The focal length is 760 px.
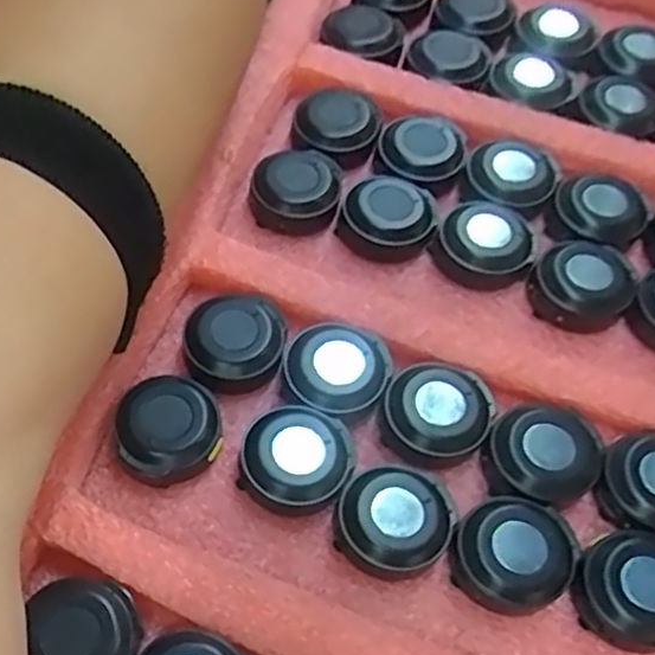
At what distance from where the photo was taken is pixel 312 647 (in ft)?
0.57

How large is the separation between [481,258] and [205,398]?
0.10m

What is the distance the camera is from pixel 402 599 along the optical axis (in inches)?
7.76

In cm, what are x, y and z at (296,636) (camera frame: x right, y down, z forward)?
(-0.7, 7.5, 17.6)

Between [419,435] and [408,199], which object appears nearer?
[419,435]

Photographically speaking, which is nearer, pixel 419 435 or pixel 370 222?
pixel 419 435

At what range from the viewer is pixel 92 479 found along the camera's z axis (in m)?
0.20

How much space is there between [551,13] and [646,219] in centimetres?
10.4

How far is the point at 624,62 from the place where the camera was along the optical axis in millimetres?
317

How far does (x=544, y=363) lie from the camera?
23.1cm

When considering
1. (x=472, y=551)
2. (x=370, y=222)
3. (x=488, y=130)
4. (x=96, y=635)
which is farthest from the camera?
(x=488, y=130)

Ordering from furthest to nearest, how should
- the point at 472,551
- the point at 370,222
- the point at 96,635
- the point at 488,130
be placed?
the point at 488,130
the point at 370,222
the point at 472,551
the point at 96,635

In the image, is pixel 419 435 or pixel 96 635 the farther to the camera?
pixel 419 435

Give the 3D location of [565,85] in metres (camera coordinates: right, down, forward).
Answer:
(0.083, -0.084, 0.310)

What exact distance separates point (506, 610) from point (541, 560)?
16 millimetres

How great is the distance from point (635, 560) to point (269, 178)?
0.510 ft

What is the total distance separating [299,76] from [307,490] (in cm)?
16.3

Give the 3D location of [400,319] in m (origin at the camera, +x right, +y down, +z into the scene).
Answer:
(0.020, -0.001, 0.237)

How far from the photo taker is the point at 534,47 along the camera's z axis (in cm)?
32.2

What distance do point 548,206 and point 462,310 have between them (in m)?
0.05

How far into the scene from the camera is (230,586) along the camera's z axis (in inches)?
7.11

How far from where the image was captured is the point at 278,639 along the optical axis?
6.89 inches

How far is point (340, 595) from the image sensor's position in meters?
0.19
